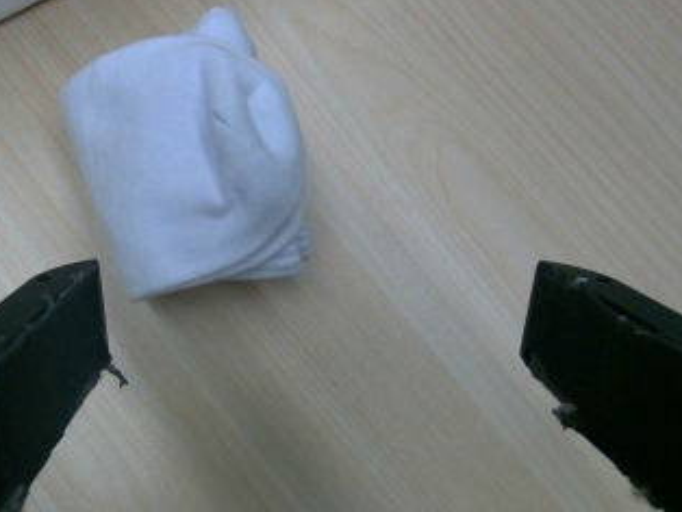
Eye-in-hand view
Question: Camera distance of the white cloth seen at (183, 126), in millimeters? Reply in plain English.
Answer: The depth at the white cloth seen at (183, 126) is 148 millimetres.

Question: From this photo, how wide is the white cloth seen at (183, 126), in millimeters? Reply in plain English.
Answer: The width of the white cloth seen at (183, 126) is 72 millimetres.

